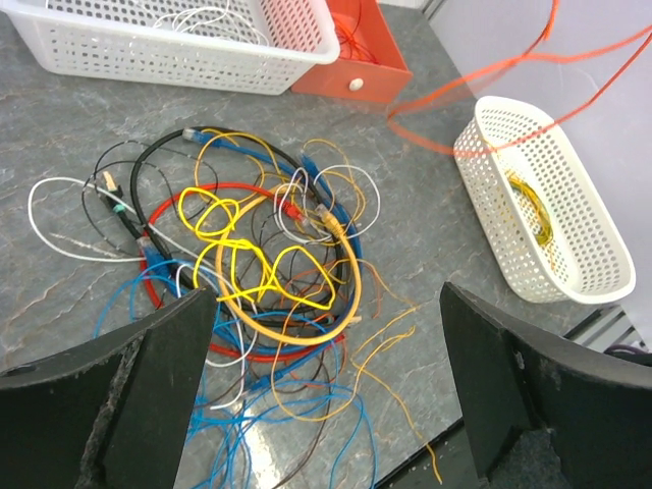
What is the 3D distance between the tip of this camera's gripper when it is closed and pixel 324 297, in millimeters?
294

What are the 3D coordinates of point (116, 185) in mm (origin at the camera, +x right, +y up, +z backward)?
(-209, 58, -385)

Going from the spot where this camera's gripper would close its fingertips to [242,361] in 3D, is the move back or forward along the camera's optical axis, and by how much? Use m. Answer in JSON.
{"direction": "forward", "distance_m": 0.225}

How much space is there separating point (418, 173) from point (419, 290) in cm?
19.9

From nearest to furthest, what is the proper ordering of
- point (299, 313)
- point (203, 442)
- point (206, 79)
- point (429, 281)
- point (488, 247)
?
point (203, 442)
point (299, 313)
point (206, 79)
point (429, 281)
point (488, 247)

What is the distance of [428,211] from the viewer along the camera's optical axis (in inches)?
23.37

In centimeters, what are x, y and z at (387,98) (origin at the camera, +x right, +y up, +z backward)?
(9.0, 23.9, -64.4)

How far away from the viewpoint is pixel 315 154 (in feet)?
1.77

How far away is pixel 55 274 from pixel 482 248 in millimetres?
547

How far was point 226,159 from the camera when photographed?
47.0cm

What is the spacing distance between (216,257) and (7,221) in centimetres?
17.8

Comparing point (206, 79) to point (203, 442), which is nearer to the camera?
point (203, 442)

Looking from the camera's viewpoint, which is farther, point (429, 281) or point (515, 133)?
point (515, 133)

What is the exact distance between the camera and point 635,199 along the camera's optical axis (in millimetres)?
667

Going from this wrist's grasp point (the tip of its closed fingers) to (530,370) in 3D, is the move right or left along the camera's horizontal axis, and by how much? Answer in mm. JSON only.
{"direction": "right", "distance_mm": 43}

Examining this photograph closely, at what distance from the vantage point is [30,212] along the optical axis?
35.1 centimetres

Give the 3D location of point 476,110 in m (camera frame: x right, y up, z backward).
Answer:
(0.222, 0.208, -0.610)

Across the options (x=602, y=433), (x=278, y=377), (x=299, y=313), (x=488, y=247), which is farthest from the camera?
(x=488, y=247)

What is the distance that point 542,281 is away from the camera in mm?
541

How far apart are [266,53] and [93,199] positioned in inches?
9.03

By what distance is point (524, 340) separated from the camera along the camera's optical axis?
0.09 m

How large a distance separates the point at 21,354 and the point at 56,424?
0.32 meters

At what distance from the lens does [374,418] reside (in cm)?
42.0

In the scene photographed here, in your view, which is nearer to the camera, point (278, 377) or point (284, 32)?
point (278, 377)

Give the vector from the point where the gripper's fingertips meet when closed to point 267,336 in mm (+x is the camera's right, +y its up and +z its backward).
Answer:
(-59, -67, -227)

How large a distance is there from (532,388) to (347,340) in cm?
37.0

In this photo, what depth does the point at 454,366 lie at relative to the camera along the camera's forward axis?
0.434ft
